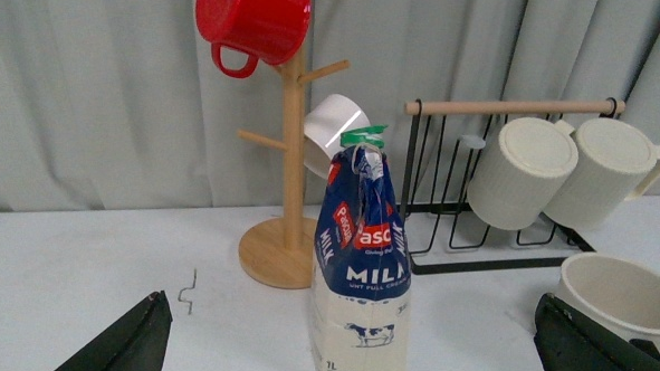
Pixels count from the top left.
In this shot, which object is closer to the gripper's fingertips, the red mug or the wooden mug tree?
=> red mug
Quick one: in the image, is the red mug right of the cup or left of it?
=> left
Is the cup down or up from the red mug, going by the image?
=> down
